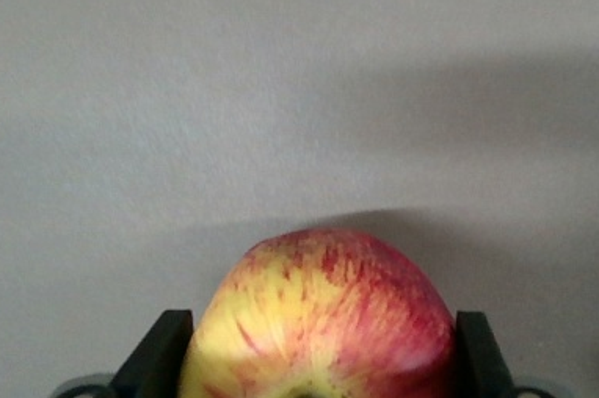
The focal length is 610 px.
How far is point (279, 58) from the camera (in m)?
0.20
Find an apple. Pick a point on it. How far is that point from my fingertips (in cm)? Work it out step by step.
Where the fingertips would meet: pixel (322, 358), depth ≈ 16.4 cm
Apple: pixel (315, 384), depth ≈ 12.8 cm
Forward = object depth - fingertip depth = 12.8 - 16.4 = -3.6 cm
Right of the fingertips ≈ 0.1 cm
Down from the fingertips ≈ -0.8 cm
Straight-line distance = √(forward² + right² + down²) = √((-3.6)² + 0.1² + (-0.8)²) = 3.7 cm
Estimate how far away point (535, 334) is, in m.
0.19
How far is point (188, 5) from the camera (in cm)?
20.4
